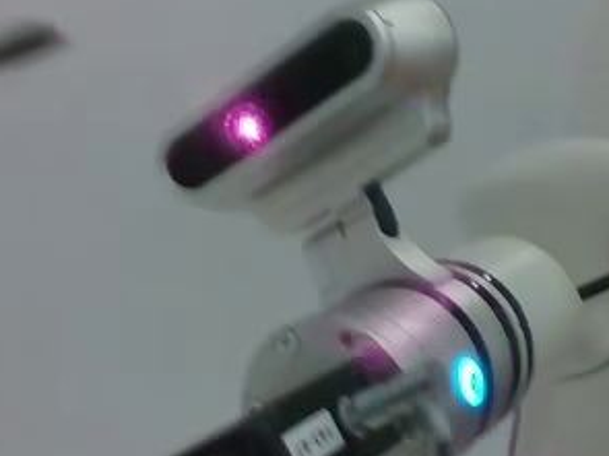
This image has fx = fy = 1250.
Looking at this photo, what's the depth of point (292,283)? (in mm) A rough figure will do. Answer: approx. 769 mm
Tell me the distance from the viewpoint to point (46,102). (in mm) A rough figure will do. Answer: approx. 803 mm
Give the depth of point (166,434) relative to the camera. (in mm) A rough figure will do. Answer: approx. 782 mm
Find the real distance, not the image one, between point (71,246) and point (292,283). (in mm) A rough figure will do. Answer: approx. 143 mm
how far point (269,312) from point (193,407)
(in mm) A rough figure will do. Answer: approx. 76 mm
